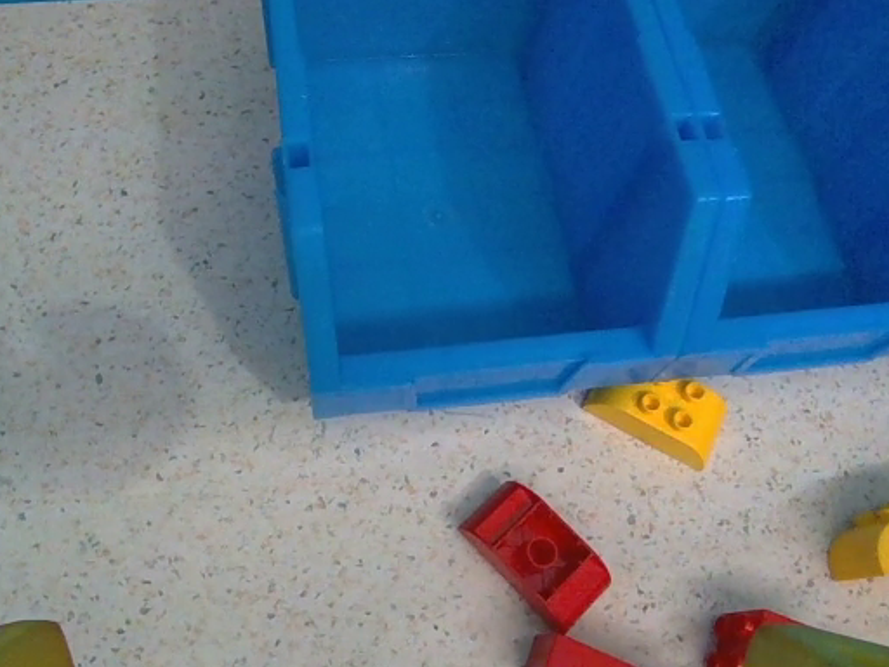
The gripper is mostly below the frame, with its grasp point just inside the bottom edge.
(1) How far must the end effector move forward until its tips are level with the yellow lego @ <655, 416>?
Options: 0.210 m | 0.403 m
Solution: 0.210 m
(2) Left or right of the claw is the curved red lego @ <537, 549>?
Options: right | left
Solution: right
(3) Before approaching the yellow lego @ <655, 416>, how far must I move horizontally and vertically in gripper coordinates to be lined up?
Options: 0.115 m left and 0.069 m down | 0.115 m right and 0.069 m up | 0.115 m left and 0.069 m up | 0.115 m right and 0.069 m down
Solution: 0.115 m right and 0.069 m down
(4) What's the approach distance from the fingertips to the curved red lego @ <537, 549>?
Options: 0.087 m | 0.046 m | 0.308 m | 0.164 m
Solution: 0.164 m
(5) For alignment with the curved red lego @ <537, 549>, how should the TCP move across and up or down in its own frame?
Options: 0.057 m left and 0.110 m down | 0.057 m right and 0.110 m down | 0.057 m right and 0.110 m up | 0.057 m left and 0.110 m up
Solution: 0.057 m right and 0.110 m down
